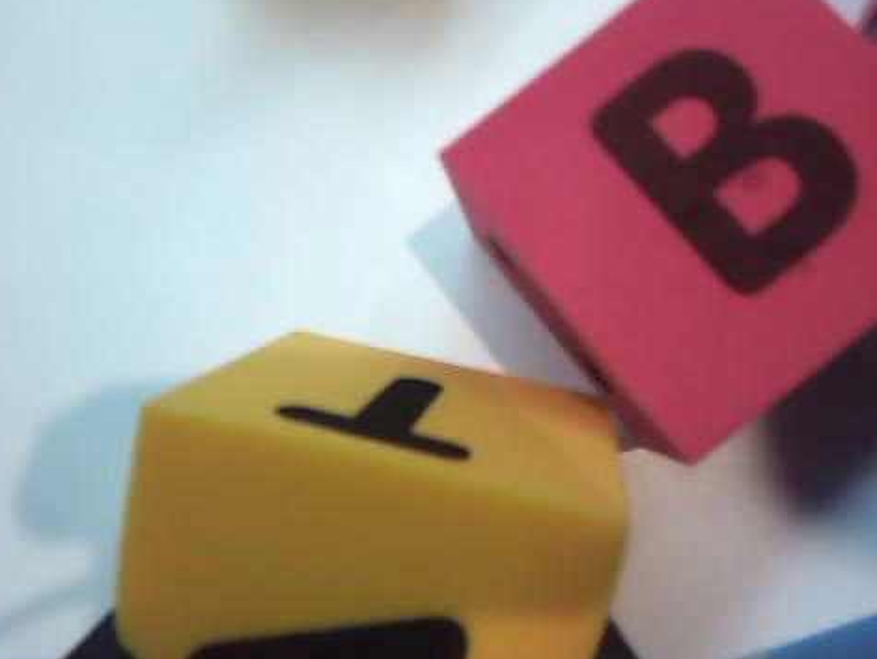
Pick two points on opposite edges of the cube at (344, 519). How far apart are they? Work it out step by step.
Real size: about 4.7 cm
Edge pixels: (124, 519), (626, 519)
Apparent size = 626 - 124 = 502 px
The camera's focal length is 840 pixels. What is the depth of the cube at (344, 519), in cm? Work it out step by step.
Distance from the camera = focal length * real size / apparent size = 840 * 4.7 / 502 = 7.9 cm
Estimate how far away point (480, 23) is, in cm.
16.5
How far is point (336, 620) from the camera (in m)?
0.080
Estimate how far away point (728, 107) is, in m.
0.105
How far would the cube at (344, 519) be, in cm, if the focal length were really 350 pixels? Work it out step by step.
Distance from the camera = focal length * real size / apparent size = 350 * 4.7 / 502 = 3.3 cm
